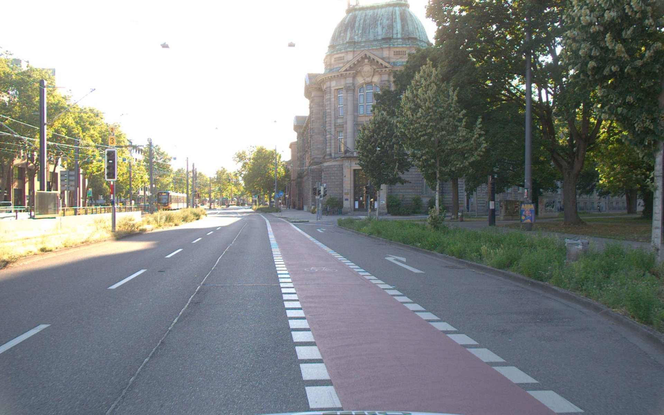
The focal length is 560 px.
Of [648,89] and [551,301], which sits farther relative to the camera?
[648,89]

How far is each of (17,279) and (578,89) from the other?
1166cm

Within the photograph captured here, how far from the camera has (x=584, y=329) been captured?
7.16m

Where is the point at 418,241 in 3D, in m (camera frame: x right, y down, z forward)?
(2.90, 1.28, 20.06)

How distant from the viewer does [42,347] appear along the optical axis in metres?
5.79

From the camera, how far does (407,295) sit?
9519mm

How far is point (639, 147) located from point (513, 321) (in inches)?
208

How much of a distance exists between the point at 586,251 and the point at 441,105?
11.1m

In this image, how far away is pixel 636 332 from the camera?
7073mm

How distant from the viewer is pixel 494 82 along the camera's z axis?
2739cm

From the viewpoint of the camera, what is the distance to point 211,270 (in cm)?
1263

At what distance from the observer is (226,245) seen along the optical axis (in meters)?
19.9

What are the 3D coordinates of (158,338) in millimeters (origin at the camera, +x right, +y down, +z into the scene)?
(-1993, 1423, 6231)

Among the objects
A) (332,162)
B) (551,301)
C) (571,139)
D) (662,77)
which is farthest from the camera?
(332,162)

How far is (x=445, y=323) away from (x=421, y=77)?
18.2 m

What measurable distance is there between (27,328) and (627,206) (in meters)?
60.5

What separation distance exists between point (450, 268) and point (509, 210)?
94.2ft

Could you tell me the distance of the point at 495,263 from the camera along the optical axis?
1369 cm

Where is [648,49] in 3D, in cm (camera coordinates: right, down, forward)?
(560, -265, 1003)

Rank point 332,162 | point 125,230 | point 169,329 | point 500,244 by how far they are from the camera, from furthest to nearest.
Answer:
point 332,162 > point 125,230 > point 500,244 > point 169,329

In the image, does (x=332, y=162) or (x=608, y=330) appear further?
(x=332, y=162)

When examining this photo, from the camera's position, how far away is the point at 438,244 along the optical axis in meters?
18.4

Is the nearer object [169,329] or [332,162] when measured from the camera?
[169,329]
